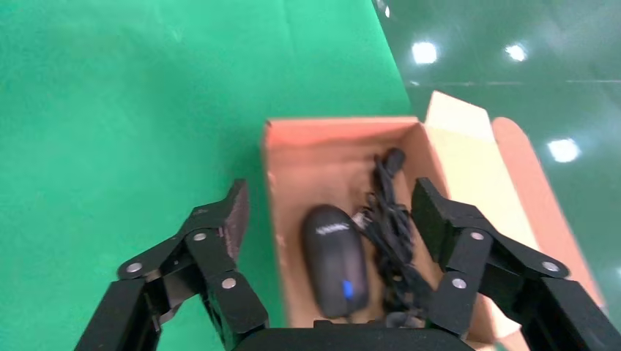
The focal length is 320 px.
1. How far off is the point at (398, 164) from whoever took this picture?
352 millimetres
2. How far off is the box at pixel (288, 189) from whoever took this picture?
328 millimetres
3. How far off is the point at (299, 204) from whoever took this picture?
325 millimetres
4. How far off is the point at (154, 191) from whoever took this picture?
300 millimetres
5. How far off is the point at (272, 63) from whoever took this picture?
391 millimetres
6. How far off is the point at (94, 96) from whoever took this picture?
317 millimetres
